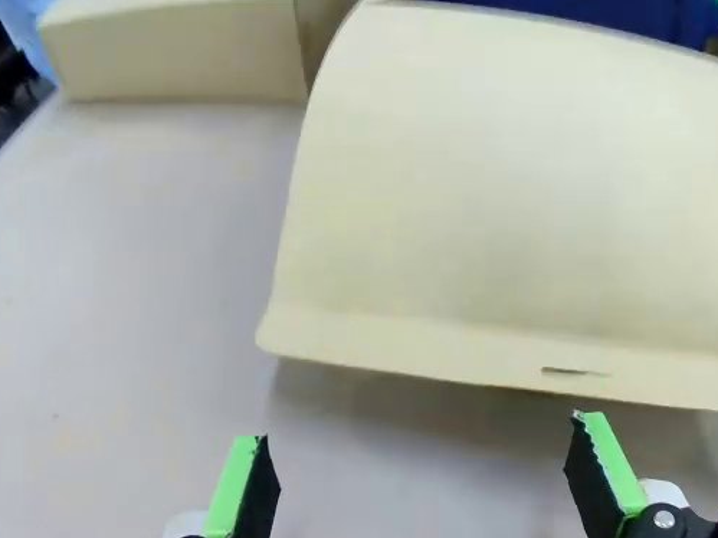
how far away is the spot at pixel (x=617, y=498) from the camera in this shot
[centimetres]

Around 9.1 cm.

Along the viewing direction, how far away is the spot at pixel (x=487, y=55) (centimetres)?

About 23.3 cm from the camera.

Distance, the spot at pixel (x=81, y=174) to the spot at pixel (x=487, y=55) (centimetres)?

My estimate is 28.0 cm.

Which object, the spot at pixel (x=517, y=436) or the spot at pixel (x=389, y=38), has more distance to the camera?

The spot at pixel (x=389, y=38).

